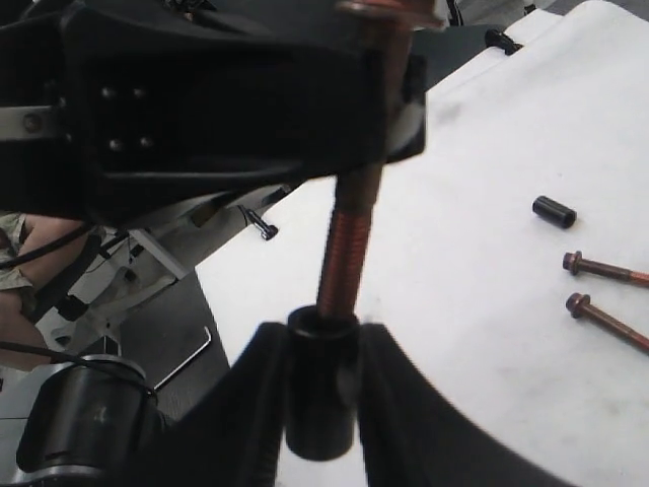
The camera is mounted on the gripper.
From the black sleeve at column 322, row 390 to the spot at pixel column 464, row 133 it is 536 mm.
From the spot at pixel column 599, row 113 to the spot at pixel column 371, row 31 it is 506 mm.
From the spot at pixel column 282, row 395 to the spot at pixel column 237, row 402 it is 25 mm.
